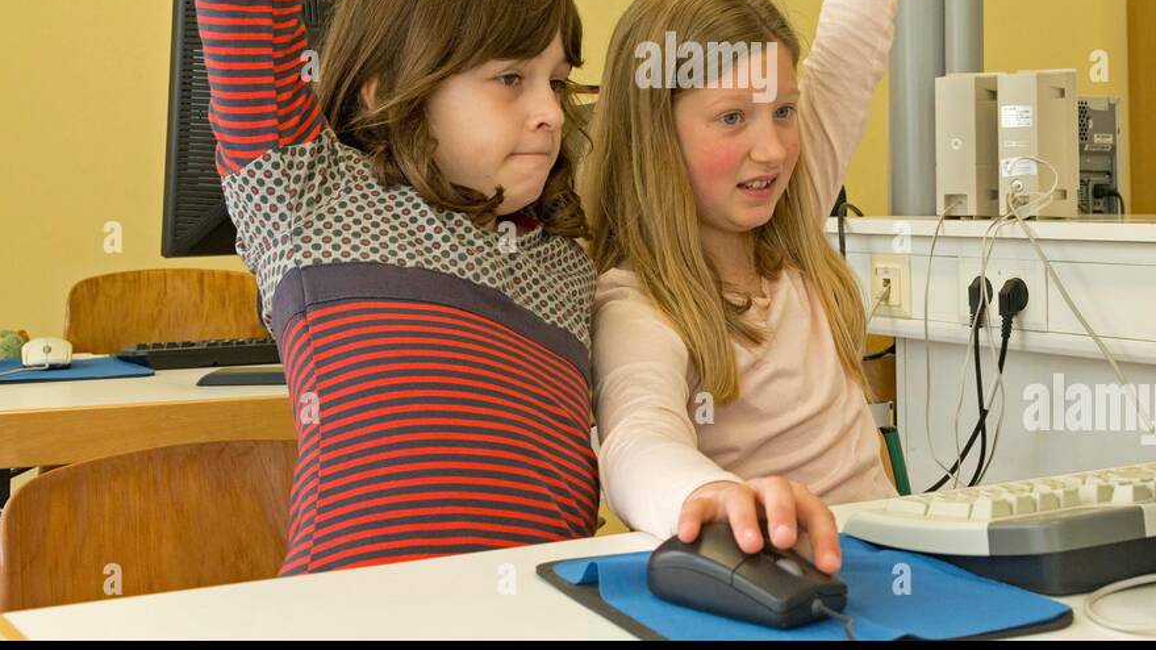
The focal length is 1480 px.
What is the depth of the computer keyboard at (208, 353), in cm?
221.5
